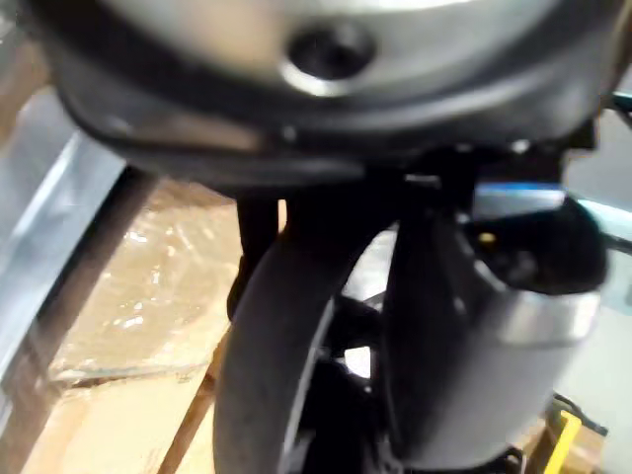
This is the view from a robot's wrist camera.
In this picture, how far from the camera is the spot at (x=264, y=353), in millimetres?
73
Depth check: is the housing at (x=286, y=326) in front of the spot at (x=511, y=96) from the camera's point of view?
No
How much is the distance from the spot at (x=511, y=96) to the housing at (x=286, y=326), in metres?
0.061
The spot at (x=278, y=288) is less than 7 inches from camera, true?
Yes
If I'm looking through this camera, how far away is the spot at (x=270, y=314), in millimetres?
74
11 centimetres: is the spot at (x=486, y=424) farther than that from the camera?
No
